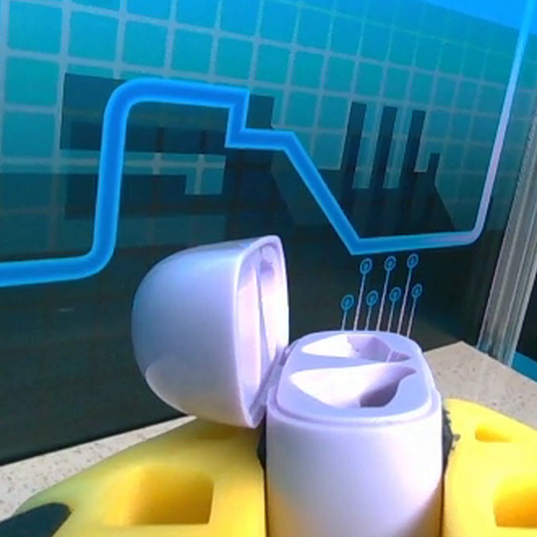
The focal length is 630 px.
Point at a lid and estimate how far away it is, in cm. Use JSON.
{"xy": [211, 305], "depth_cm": 7.2}
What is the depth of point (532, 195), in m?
0.81
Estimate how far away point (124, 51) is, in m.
0.45
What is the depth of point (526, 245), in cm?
82.6
